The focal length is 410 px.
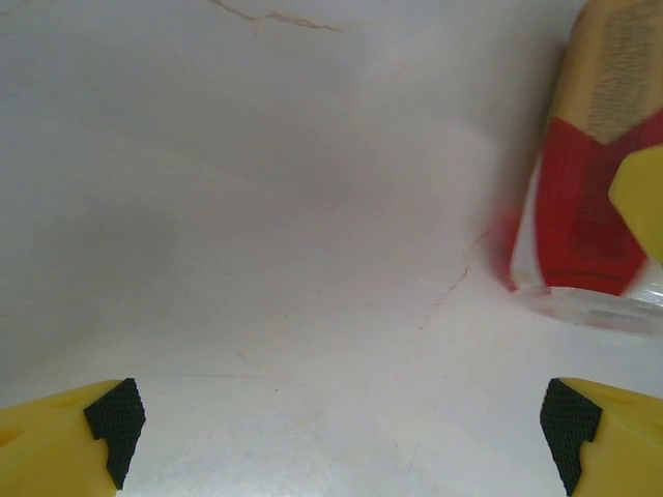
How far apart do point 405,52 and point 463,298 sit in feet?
0.335

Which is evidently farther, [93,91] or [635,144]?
[635,144]

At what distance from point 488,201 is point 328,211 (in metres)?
0.078

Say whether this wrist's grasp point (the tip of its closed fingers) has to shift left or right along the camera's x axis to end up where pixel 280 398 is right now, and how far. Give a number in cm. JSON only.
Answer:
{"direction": "left", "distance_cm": 1.9}

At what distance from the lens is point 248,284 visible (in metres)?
0.130

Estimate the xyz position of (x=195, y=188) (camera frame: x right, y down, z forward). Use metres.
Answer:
(-0.041, -0.018, 0.122)

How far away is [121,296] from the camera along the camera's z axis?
114 mm

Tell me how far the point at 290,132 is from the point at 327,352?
3.02 inches

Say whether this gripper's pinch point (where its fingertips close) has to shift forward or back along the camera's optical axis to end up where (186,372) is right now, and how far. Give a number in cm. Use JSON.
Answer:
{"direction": "forward", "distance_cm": 2.8}

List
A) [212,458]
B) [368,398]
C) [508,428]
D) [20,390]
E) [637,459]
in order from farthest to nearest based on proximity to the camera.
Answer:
[508,428] > [368,398] > [212,458] > [20,390] > [637,459]

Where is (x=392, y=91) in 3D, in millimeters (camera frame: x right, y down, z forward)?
(23, -59, 155)

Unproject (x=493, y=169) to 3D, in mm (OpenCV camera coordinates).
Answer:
(71, -35, 179)

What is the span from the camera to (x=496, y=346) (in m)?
0.181

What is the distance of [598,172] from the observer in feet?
0.486

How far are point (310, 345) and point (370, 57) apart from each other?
0.350 ft

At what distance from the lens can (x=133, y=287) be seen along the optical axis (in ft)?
0.376

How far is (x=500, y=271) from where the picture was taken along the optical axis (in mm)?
182

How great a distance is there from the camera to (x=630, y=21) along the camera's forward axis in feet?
0.514

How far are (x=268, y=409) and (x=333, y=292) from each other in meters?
0.044

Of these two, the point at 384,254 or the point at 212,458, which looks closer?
the point at 212,458

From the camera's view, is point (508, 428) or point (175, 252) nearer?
point (175, 252)

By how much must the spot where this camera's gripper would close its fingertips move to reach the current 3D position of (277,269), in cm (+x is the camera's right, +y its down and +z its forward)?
(-2.0, -2.8, 4.1)

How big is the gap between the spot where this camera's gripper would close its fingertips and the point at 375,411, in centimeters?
6.6

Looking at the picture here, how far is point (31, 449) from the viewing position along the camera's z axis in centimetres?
6.3

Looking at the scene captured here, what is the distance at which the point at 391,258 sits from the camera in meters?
0.155

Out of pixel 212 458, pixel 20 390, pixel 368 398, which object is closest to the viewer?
pixel 20 390
